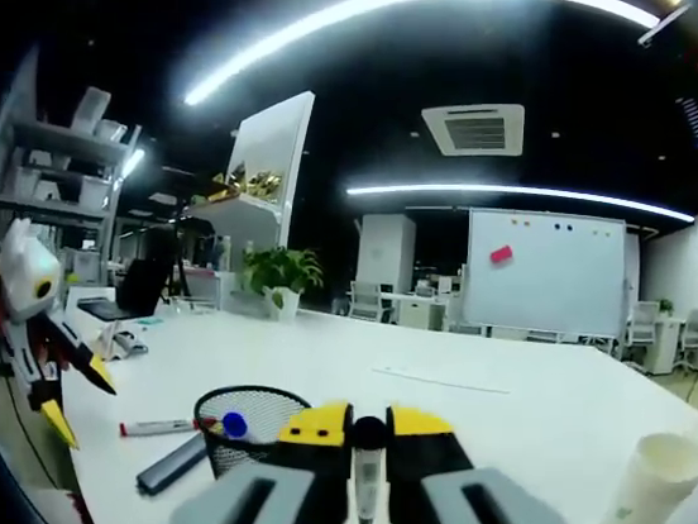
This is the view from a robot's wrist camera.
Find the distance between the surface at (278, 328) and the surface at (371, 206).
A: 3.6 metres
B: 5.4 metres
B
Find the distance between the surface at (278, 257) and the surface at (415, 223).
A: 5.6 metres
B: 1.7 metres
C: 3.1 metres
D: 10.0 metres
A
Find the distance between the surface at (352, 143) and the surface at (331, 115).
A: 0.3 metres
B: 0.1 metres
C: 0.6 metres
C
